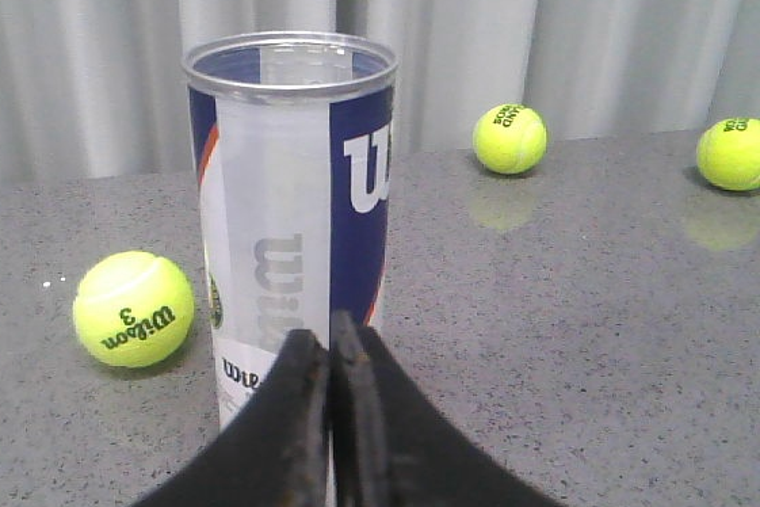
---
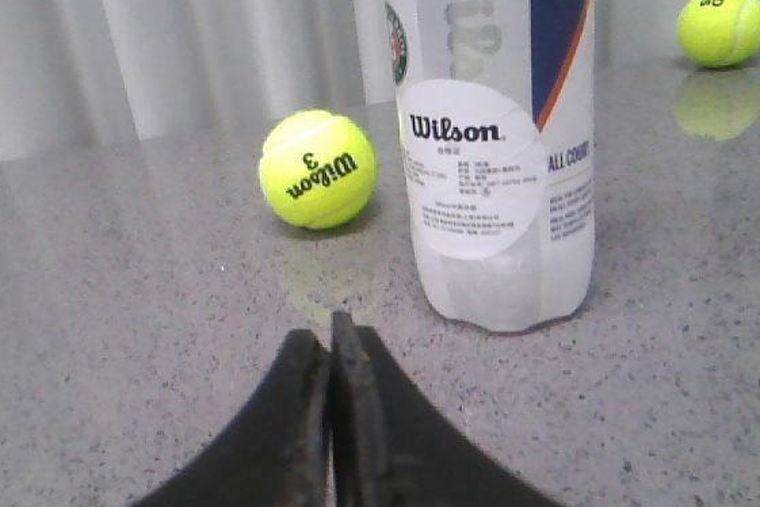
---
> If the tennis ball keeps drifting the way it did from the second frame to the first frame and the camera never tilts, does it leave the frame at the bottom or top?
bottom
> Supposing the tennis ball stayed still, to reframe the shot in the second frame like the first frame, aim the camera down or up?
up
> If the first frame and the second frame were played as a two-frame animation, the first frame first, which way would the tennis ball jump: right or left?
right
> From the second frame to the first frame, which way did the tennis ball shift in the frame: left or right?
left
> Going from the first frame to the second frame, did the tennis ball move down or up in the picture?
up
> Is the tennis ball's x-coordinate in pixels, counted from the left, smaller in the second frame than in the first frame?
no
